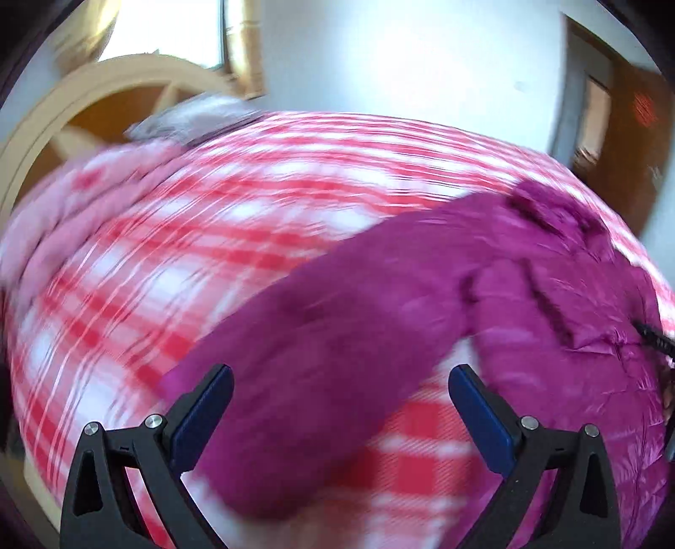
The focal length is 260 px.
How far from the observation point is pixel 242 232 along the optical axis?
314 millimetres

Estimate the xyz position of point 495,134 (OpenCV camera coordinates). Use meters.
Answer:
(1.294, -1.305, 1.584)

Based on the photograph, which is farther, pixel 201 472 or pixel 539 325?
pixel 539 325

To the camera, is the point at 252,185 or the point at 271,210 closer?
the point at 271,210

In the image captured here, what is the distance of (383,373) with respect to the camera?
17.0 centimetres

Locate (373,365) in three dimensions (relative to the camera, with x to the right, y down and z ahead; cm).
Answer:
(2.2, 5.1, 17.2)

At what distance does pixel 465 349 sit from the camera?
0.652ft

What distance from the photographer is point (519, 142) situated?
5.111ft

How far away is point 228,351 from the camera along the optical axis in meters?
0.163

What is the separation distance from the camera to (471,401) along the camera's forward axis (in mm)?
82

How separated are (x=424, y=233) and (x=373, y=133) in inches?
25.27

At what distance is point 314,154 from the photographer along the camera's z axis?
53.9 centimetres

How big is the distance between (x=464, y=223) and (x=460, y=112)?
2.011 m

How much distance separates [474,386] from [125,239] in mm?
482

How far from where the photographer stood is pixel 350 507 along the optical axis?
0.383 feet

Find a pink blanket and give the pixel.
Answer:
(85,211)

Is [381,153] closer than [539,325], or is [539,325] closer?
[539,325]

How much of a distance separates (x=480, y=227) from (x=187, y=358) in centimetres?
34.0
